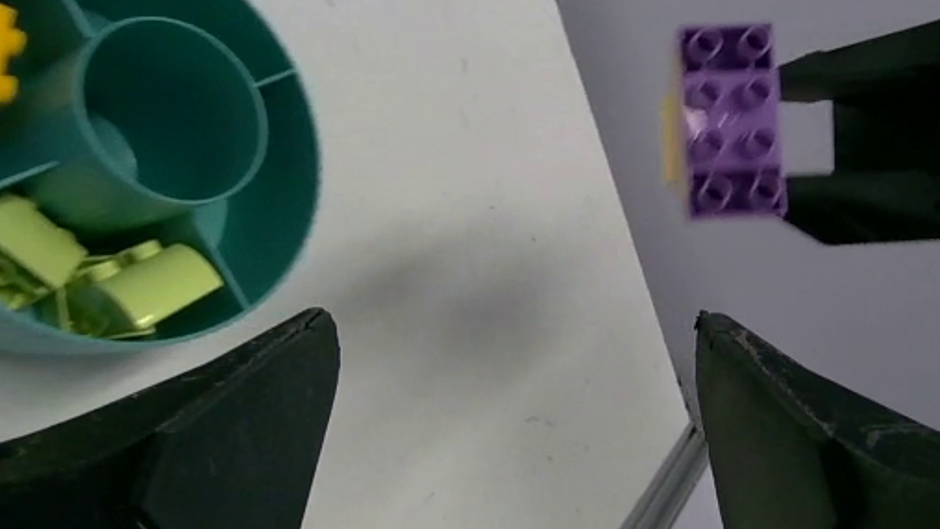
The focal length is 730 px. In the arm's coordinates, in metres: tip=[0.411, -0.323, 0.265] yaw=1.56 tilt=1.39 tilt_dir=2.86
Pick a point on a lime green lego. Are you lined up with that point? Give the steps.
Lime green lego: pixel (17, 252)
Spot straight below the gripper: (17, 414)
Gap right in the image ≈ -0.037 m
Gap up in the image ≈ 0.042 m
Image right, in the arm's axes = (cos(yaw), sin(yaw)) = (cos(1.56), sin(1.56)) = (0.011, 1.000)
Image up, in the arm's axes = (-sin(yaw), cos(yaw)) = (-1.000, 0.011)
Move = gap right × image right + gap up × image up = -0.037 × (0.011, 1.000) + 0.042 × (-1.000, 0.011) = (-0.042, -0.037) m
New position = tip + move = (0.411, -0.323) + (-0.042, -0.037) = (0.369, -0.360) m
Distance to move = √((-0.042)² + (-0.037)²) = 0.056 m
Lined up (within 0.02 m)? 0.056 ≥ 0.02, so no
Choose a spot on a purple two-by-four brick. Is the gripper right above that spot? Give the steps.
Purple two-by-four brick: pixel (728, 61)
Spot straight below the gripper: (17, 414)
Gap right in the image ≈ 0.081 m
Gap up in the image ≈ 0.102 m
Image right, in the arm's axes = (cos(yaw), sin(yaw)) = (cos(1.56), sin(1.56)) = (0.011, 1.000)
Image up, in the arm's axes = (-sin(yaw), cos(yaw)) = (-1.000, 0.011)
Move = gap right × image right + gap up × image up = 0.081 × (0.011, 1.000) + 0.102 × (-1.000, 0.011) = (-0.101, 0.082) m
New position = tip + move = (0.411, -0.323) + (-0.101, 0.082) = (0.310, -0.241) m
Distance to move = √((-0.101)² + 0.082²) = 0.130 m
Lined up (within 0.02 m)? 0.130 ≥ 0.02, so no
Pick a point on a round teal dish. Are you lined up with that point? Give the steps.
Round teal dish: pixel (156, 123)
Spot straight below the gripper: (17, 414)
Gap right in the image ≈ 0.001 m
Gap up in the image ≈ 0.111 m
Image right, in the arm's axes = (cos(yaw), sin(yaw)) = (cos(1.56), sin(1.56)) = (0.011, 1.000)
Image up, in the arm's axes = (-sin(yaw), cos(yaw)) = (-1.000, 0.011)
Move = gap right × image right + gap up × image up = 0.001 × (0.011, 1.000) + 0.111 × (-1.000, 0.011) = (-0.111, 0.002) m
New position = tip + move = (0.411, -0.323) + (-0.111, 0.002) = (0.300, -0.321) m
Distance to move = √((-0.111)² + 0.002²) = 0.111 m
Lined up (within 0.02 m)? 0.111 ≥ 0.02, so no
